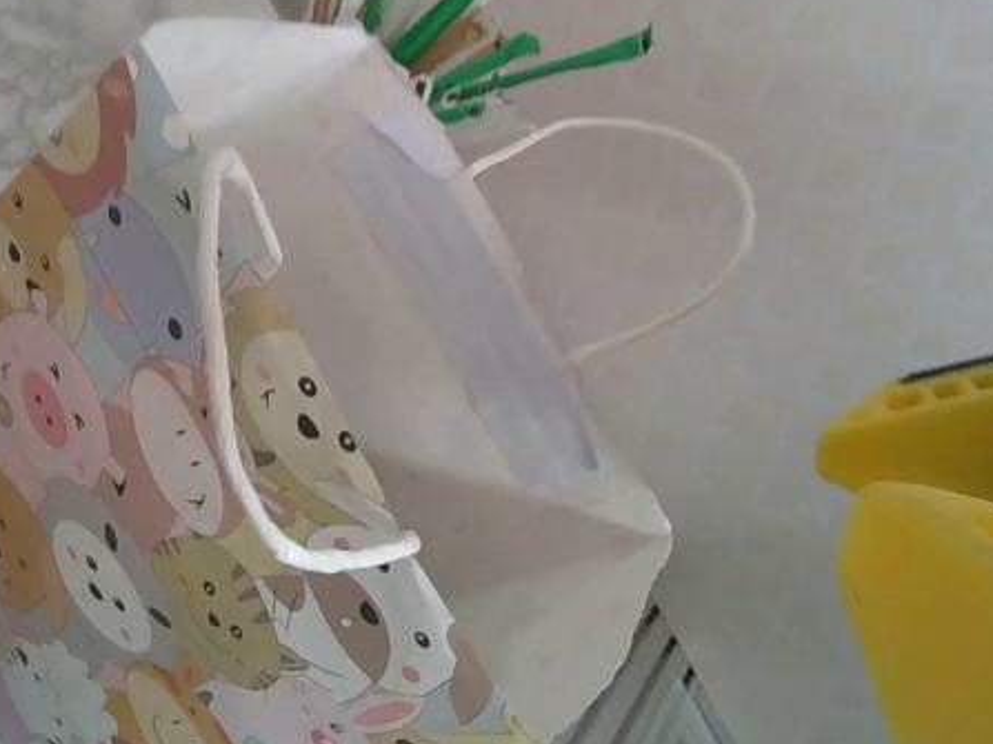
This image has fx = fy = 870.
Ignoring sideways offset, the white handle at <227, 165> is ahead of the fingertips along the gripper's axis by 13.4 cm.
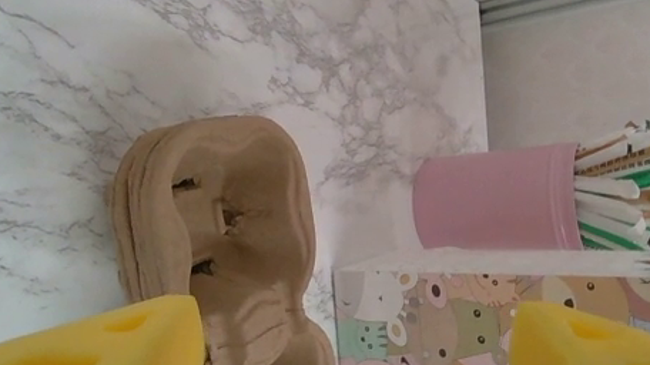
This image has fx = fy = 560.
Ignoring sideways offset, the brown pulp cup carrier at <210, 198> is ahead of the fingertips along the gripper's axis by 18.5 cm.
